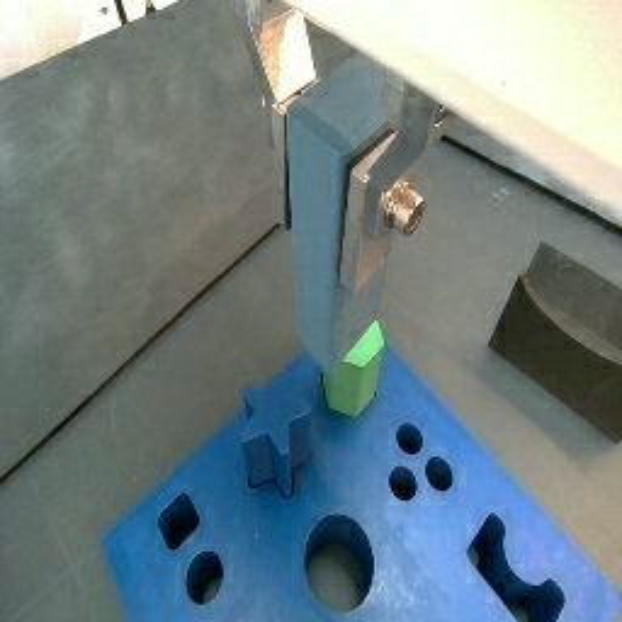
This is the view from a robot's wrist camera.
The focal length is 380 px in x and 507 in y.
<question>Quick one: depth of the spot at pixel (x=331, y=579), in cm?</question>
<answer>About 27.1 centimeters.</answer>
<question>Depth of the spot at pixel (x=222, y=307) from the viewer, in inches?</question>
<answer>15.9 inches, roughly.</answer>
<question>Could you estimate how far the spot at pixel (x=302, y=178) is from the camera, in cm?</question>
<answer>Its depth is about 13.3 centimeters.</answer>
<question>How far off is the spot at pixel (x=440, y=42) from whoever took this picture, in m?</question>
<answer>I'd estimate 0.073 meters.</answer>
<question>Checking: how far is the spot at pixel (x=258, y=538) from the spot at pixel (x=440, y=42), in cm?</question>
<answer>Close to 23.0 centimeters.</answer>
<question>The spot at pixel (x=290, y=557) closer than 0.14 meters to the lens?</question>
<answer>nope</answer>
